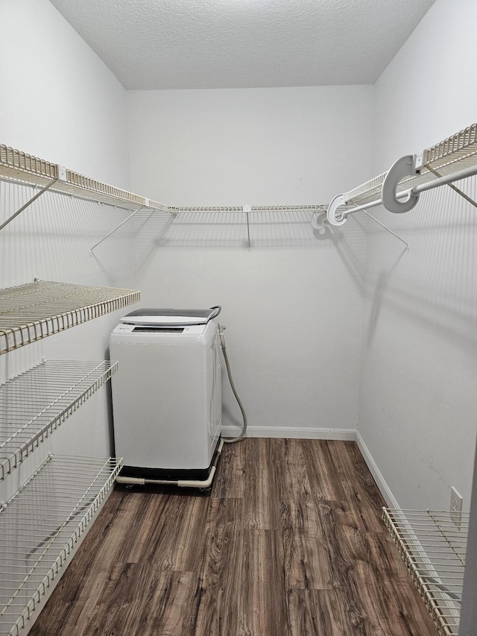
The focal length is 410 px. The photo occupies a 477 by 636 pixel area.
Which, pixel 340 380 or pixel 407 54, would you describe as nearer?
pixel 407 54

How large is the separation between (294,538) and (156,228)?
2.06 m

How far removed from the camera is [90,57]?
6.95ft

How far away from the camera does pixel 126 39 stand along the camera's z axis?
2.04 m

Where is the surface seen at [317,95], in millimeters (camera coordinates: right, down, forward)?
(499, -1415, 2621)

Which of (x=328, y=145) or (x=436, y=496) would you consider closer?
(x=436, y=496)

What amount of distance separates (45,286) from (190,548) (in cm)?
134

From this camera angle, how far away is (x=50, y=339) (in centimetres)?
171

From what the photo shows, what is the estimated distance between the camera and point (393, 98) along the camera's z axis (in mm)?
2219

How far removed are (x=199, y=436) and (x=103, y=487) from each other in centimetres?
87

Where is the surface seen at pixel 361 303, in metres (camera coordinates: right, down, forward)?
(0.84, -0.10, 2.81)

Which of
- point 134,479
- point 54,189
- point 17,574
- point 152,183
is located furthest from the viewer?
point 152,183

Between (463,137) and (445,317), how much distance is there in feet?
2.80

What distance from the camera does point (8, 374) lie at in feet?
4.75

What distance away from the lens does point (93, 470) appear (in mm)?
2014

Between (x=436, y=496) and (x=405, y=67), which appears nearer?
(x=436, y=496)

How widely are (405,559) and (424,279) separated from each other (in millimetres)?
1195

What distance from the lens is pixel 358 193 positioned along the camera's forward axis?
6.04 feet

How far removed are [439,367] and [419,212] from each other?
70 centimetres

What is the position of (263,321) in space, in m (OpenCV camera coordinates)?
(0.17, 0.03, 2.88)

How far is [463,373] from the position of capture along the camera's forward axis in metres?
1.43

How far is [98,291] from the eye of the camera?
1601 millimetres

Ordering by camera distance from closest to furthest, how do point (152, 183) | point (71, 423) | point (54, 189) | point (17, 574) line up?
1. point (17, 574)
2. point (54, 189)
3. point (71, 423)
4. point (152, 183)
